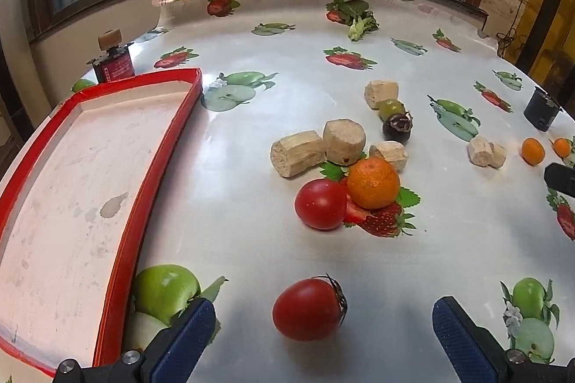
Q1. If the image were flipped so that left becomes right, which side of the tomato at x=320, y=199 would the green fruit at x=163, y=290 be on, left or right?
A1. right

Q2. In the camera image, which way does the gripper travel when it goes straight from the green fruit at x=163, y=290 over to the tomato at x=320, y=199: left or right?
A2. right

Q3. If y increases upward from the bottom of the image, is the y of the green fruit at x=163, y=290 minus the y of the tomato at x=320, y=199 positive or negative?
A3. negative

